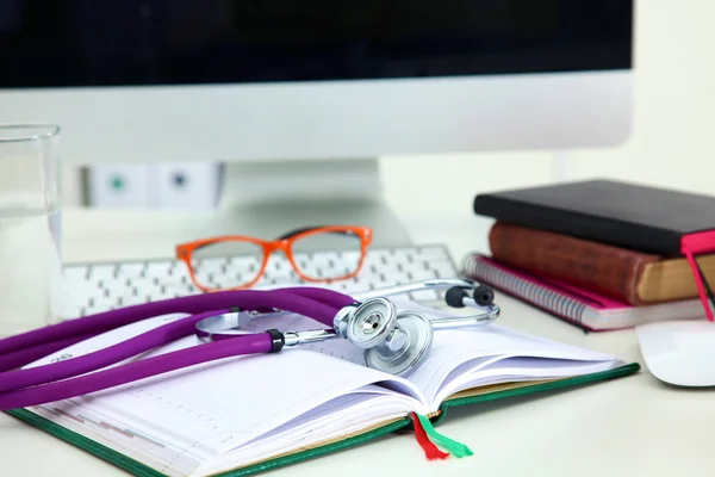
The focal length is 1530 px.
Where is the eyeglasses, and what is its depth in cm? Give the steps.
Pixel: (257, 254)
Opposite edges: (179, 259), (367, 247)
Span in the image = sqrt((367 - 179)^2 + (259 - 247)^2) = 188 px
Physical span ≈ 13.8 cm
Depth = focal length * physical span / span in the image = 1530 * 13.8 / 188 = 112.3 cm
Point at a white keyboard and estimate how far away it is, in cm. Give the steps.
Pixel: (279, 271)
Opposite edges: (64, 289), (454, 267)
Span in the image = sqrt((454 - 64)^2 + (289 - 267)^2) = 391 px
Physical span ≈ 27.7 cm
Depth = focal length * physical span / span in the image = 1530 * 27.7 / 391 = 108.4 cm
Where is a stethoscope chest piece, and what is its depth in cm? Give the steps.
Pixel: (402, 345)
Opposite edges: (375, 369), (428, 318)
Span in the image = sqrt((428 - 375)^2 + (369 - 318)^2) = 74 px
Physical span ≈ 4.0 cm
Depth = focal length * physical span / span in the image = 1530 * 4.0 / 74 = 82.7 cm
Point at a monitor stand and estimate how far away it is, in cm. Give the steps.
Pixel: (304, 199)
Opposite edges: (221, 197), (385, 202)
Span in the image = sqrt((385 - 221)^2 + (202 - 197)^2) = 164 px
Physical span ≈ 14.5 cm
Depth = focal length * physical span / span in the image = 1530 * 14.5 / 164 = 135.3 cm
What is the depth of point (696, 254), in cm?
97.6
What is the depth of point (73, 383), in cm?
81.2
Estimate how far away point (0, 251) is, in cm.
99.0
